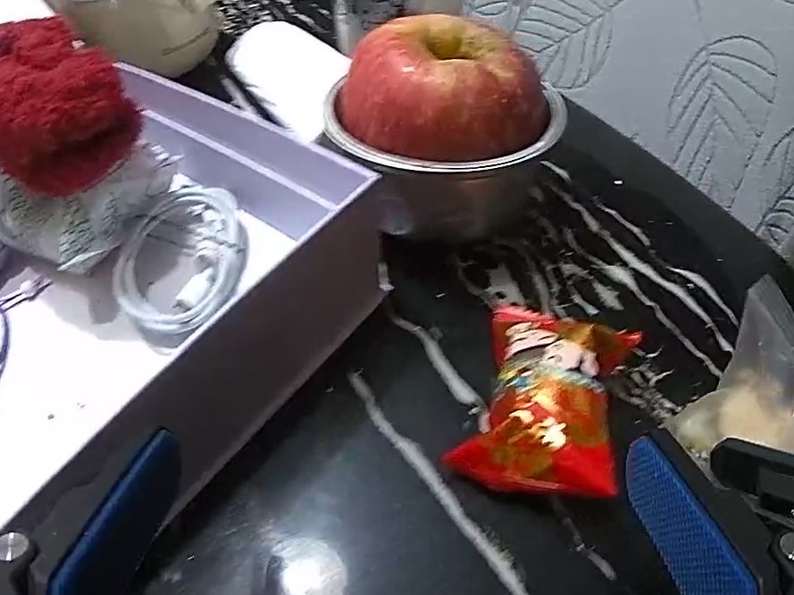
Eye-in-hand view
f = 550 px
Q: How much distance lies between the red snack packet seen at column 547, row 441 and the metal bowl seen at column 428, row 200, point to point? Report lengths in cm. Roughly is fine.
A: Roughly 10 cm.
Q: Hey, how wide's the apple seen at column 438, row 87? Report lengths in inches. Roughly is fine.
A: Roughly 3 in.
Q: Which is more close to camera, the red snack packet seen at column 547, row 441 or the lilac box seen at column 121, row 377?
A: The red snack packet.
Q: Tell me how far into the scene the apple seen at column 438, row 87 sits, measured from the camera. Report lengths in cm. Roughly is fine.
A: Roughly 18 cm.
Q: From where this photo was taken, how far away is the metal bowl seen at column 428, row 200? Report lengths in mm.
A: Roughly 197 mm.
